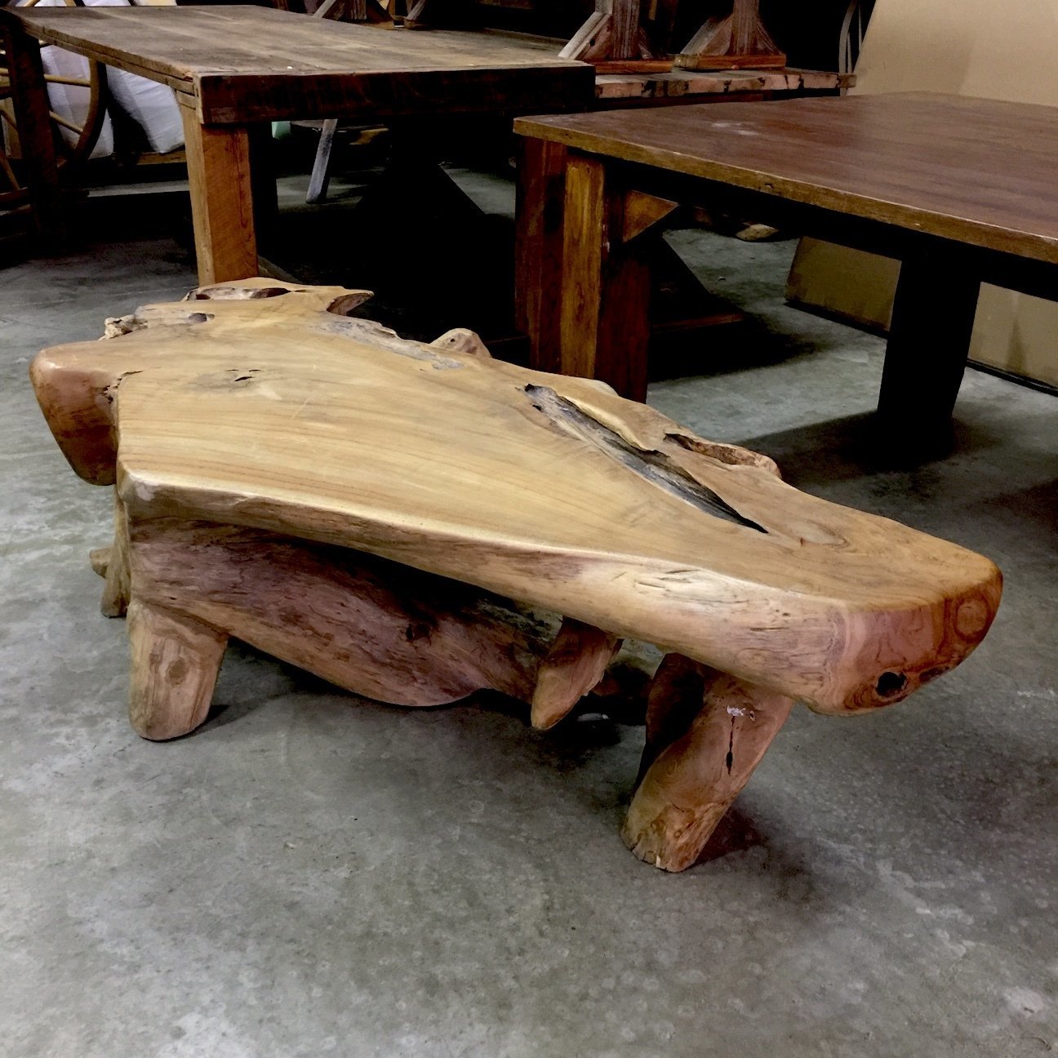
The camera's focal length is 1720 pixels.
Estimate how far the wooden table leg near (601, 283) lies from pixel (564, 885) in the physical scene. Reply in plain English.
The wooden table leg near (601, 283) lies at a distance from pixel (564, 885) of about 1.58 m.

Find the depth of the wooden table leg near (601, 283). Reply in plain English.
The wooden table leg near (601, 283) sits 3.99 m from the camera.

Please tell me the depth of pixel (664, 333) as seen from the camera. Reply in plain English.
Measured from the camera, pixel (664, 333) is 5.28 m away.

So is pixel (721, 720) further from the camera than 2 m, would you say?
Yep.

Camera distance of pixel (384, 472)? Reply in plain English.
The distance between the lens and pixel (384, 472) is 2.78 m.

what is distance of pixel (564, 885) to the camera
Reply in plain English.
Pixel (564, 885) appears at a camera distance of 2.94 m.

